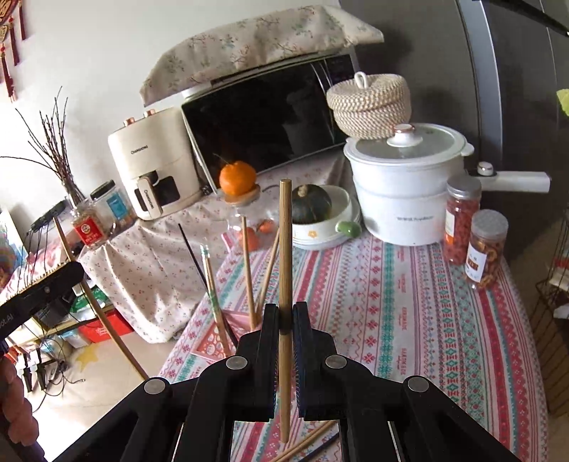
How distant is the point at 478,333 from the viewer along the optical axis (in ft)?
0.902

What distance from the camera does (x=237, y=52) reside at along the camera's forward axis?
1.557ft

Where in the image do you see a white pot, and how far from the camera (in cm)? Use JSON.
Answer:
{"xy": [405, 191], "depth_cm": 38.2}

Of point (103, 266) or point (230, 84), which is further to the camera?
point (103, 266)

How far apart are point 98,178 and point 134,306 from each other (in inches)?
20.82

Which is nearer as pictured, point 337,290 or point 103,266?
point 337,290

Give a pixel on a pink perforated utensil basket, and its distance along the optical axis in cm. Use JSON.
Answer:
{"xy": [213, 343], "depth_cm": 41.2}

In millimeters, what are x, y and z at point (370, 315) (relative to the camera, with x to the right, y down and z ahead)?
(132, 118, 375)

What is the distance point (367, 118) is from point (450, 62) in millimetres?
330

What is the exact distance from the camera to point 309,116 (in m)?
0.627

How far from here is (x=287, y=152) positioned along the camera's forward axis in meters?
0.664

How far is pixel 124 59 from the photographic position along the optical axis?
2.063 ft

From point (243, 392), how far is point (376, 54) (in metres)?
0.873

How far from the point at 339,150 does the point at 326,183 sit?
0.107 meters

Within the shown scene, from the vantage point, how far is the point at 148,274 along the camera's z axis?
74.3 cm

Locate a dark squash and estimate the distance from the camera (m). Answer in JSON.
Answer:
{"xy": [313, 205], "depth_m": 0.507}

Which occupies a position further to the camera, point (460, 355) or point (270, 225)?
point (270, 225)

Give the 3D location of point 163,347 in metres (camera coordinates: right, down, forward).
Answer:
(-0.452, 0.401, 0.821)

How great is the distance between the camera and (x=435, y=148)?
1.219 ft

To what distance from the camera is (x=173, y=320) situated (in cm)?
73.4
